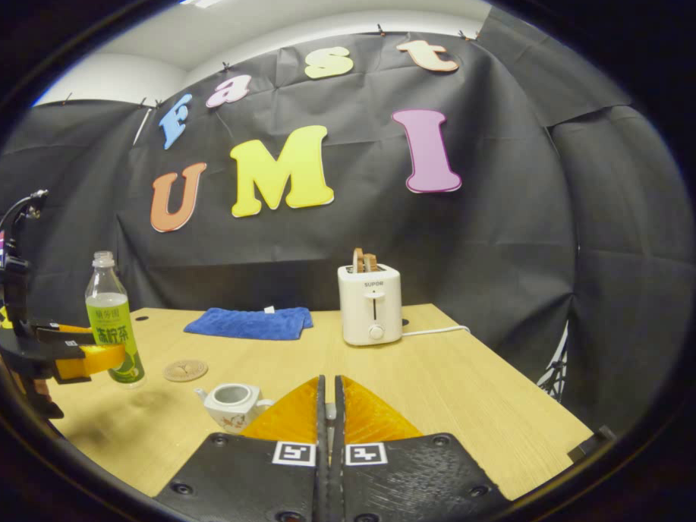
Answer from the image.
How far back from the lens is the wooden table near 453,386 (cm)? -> 29.9 centimetres.
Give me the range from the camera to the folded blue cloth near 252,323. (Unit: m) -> 0.616 metres.
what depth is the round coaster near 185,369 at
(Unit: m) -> 0.351 metres.
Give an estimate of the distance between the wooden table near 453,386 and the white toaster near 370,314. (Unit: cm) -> 23.2 centimetres.
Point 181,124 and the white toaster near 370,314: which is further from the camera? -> Point 181,124.
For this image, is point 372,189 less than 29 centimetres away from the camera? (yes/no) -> No.
